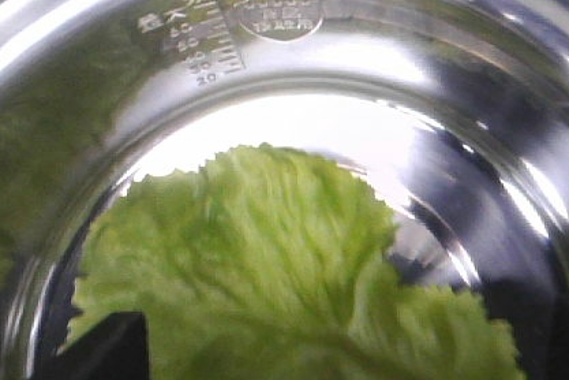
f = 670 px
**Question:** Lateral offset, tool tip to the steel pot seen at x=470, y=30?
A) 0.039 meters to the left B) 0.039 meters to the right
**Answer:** B) 0.039 meters to the right

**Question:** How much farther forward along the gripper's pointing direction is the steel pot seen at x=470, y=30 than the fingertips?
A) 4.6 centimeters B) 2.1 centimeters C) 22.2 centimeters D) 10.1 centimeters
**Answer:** D) 10.1 centimeters

